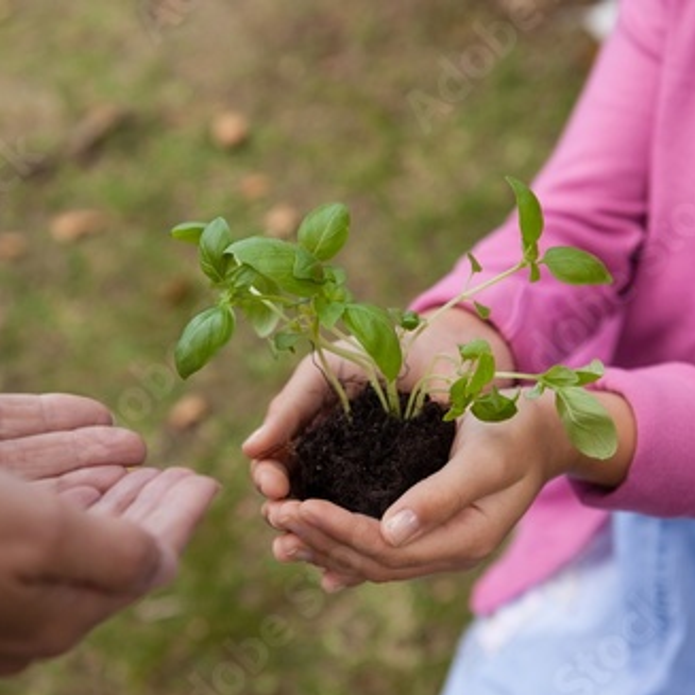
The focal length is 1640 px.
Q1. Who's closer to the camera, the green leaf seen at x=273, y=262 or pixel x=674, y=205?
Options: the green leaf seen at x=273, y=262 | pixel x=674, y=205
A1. the green leaf seen at x=273, y=262

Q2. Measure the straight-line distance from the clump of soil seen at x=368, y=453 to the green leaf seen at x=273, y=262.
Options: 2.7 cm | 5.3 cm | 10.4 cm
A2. 10.4 cm

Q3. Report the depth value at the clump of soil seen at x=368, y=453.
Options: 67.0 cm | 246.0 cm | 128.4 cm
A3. 67.0 cm

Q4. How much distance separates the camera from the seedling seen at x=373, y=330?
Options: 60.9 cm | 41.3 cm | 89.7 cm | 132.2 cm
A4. 60.9 cm

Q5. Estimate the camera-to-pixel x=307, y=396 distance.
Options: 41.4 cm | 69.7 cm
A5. 69.7 cm

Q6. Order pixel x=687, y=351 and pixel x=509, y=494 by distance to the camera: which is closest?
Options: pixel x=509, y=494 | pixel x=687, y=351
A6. pixel x=509, y=494

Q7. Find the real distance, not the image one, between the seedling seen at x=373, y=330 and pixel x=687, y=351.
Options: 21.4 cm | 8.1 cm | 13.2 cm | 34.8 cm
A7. 21.4 cm

